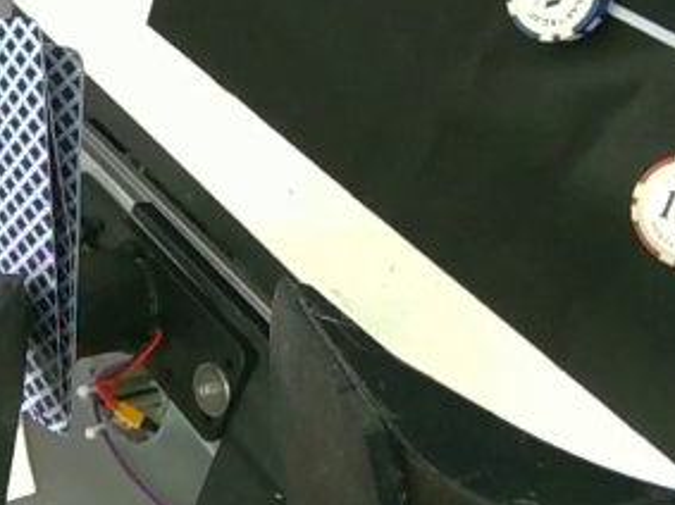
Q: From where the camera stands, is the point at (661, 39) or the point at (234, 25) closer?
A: The point at (661, 39) is nearer.
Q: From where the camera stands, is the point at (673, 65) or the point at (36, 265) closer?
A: The point at (36, 265) is nearer.
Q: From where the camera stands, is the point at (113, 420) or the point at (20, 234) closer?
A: The point at (20, 234) is nearer.
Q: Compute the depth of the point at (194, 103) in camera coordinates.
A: I'd say 536 mm.
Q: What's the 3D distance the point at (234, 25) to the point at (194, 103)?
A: Best guess: 56 mm.
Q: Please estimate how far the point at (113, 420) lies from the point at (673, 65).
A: Roughly 408 mm in a straight line.
